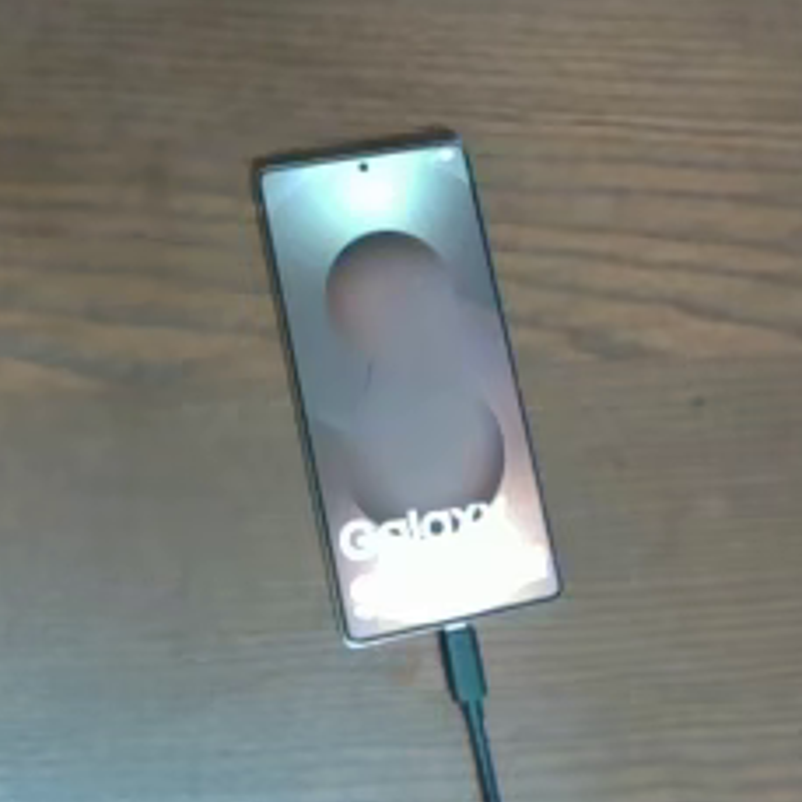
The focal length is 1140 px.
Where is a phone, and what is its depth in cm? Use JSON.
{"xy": [376, 239], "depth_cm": 39.1}
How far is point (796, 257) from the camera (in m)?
0.43
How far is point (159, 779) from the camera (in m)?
0.36
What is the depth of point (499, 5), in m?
0.43
